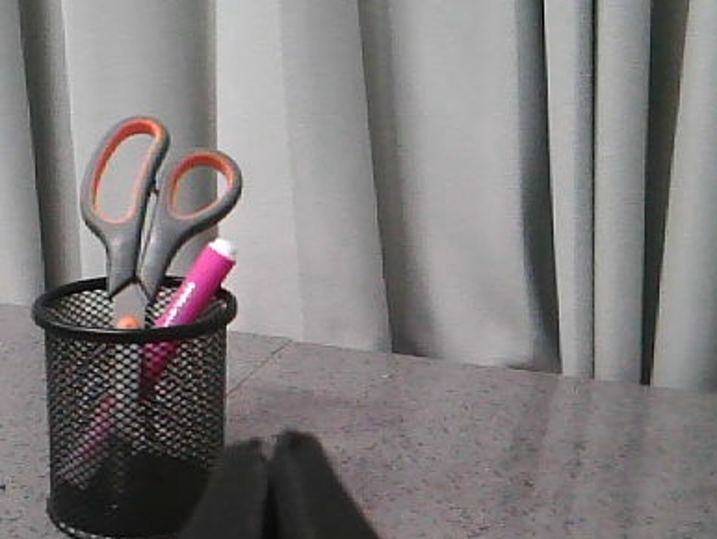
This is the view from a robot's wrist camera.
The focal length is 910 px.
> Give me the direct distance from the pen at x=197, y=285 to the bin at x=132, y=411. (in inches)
I'd say 2.8 in.
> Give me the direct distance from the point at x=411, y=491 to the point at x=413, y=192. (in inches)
I'd say 10.4 in.
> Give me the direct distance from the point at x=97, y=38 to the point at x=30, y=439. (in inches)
I'd say 12.2 in.
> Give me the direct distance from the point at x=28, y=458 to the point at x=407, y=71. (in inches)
I'd say 14.1 in.
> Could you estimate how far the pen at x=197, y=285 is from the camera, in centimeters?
It's about 41.9 cm away.
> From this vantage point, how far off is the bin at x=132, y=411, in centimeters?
Roughly 37.4 cm.
